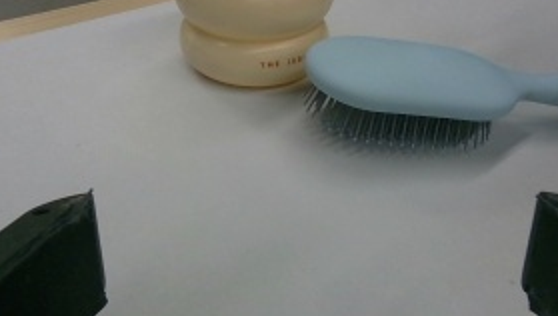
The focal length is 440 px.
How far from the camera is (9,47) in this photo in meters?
0.321

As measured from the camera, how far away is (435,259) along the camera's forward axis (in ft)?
0.626

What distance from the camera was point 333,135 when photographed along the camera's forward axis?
25.8cm

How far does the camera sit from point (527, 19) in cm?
40.7

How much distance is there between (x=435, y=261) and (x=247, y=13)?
0.554 ft

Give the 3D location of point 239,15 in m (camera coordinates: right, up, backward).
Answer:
(-0.023, 0.083, -0.256)

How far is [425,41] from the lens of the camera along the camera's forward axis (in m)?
0.360

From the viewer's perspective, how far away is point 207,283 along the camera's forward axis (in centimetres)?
17.6

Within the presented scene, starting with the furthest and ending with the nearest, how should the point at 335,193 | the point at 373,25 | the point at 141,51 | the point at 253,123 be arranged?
the point at 373,25, the point at 141,51, the point at 253,123, the point at 335,193

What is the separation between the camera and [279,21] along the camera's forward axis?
0.847ft

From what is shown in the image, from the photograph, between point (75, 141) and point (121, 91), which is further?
point (121, 91)

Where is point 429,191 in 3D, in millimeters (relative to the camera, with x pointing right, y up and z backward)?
(78, -17, -224)

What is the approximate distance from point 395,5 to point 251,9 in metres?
0.218

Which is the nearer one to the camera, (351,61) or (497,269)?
(497,269)

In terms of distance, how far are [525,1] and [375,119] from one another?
301 mm

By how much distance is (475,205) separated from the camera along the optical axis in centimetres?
21.8

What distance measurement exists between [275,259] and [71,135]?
0.469ft

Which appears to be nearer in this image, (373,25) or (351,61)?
(351,61)

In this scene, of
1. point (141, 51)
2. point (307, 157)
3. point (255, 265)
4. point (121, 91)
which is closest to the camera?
point (255, 265)

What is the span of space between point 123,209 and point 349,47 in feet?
0.494

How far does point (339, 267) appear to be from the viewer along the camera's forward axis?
186 mm

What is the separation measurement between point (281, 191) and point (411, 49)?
0.115 metres

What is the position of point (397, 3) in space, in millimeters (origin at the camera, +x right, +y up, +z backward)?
(113, 149, -423)
